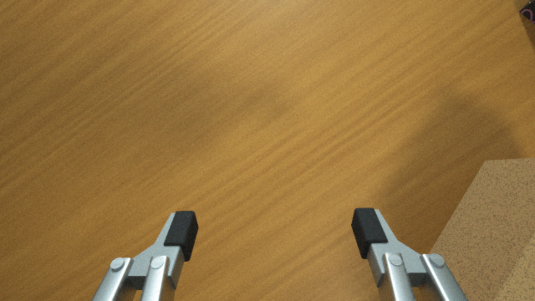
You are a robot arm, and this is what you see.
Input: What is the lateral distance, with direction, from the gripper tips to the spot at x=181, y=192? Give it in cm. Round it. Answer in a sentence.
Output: The side offset from the fingertips to the spot at x=181, y=192 works out to 7cm left.
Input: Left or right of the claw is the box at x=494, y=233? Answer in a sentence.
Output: In the photo, the box at x=494, y=233 is found to the right of the gripper.
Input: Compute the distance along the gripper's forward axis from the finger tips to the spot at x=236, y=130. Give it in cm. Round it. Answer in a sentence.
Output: The forward distance from the fingertips along the gripper's axis to the spot at x=236, y=130 is 11cm.
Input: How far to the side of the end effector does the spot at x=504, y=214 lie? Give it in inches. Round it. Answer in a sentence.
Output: Measured sideways from the fingers, the position of the spot at x=504, y=214 is 5in right.
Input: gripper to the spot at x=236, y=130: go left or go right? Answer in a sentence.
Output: For alignment with the spot at x=236, y=130, the direction of travel is left.
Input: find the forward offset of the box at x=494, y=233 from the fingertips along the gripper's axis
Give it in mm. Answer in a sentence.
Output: For the fingertips to be even with the box at x=494, y=233, the arm must advance 16mm.
